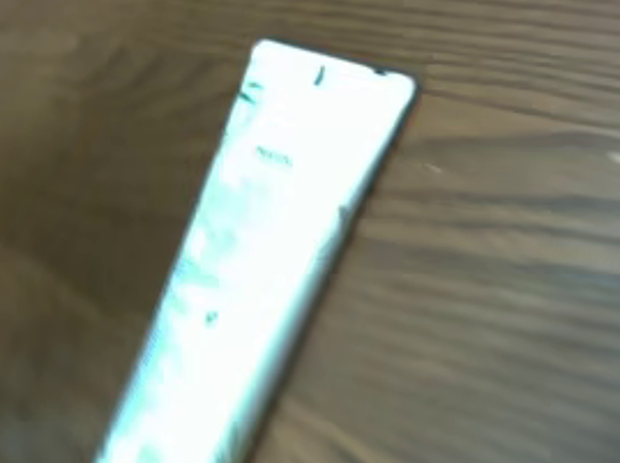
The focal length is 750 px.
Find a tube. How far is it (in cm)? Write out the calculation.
Position in the image: (319, 104)
Opposite edges: (162, 301), (289, 349)
Span in pixels = √((289 − 162)² + (349 − 301)²) = 136 px
Actual span ≈ 5.3 cm
Depth = focal length × actual span / span in pixels = 750 × 5.3 / 136 = 29.2 cm
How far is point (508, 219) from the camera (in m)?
0.238
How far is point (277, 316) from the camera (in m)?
0.272
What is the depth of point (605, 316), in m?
0.216
